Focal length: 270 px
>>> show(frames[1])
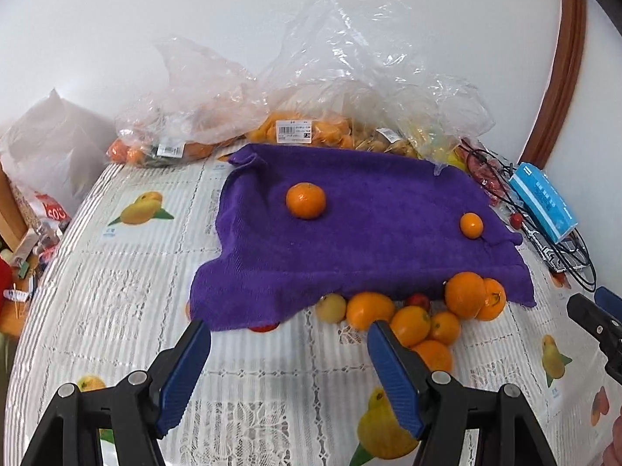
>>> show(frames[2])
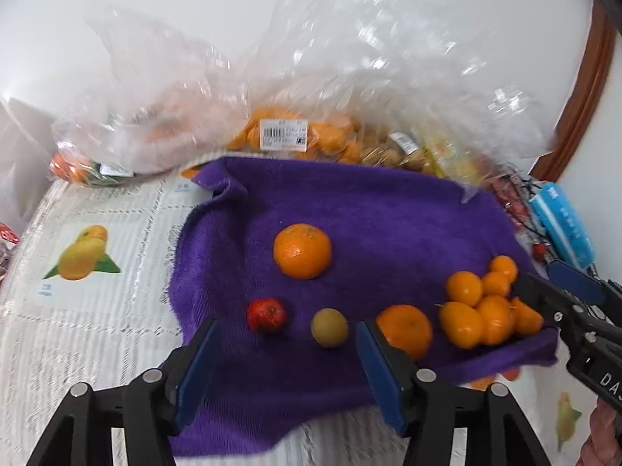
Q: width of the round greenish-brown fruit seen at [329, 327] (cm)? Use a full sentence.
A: To fit around the round greenish-brown fruit seen at [329, 327], the fingers should spread 2.4cm.
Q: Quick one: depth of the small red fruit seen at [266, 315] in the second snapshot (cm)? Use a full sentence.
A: The depth of the small red fruit seen at [266, 315] in the second snapshot is 16.3cm.
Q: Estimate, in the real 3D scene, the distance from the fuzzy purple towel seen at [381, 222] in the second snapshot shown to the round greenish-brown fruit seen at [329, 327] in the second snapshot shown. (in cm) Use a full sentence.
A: The Euclidean distance from the fuzzy purple towel seen at [381, 222] in the second snapshot shown to the round greenish-brown fruit seen at [329, 327] in the second snapshot shown measures 13.7cm.
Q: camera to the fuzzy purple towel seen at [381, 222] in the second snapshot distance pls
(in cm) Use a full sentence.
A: The z-distance from the camera to the fuzzy purple towel seen at [381, 222] in the second snapshot is 25.4cm.
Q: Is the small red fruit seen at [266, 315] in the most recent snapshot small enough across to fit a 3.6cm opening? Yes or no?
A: yes
